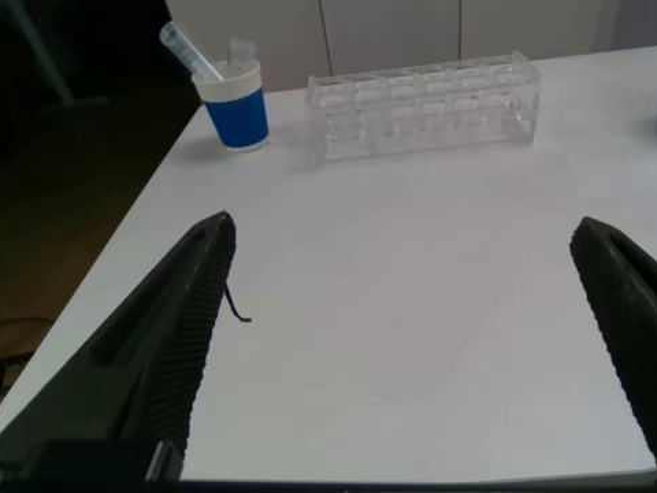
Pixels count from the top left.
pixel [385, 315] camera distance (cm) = 32
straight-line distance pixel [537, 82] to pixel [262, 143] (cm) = 32
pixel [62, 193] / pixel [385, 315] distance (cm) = 239
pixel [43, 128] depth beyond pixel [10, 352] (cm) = 151
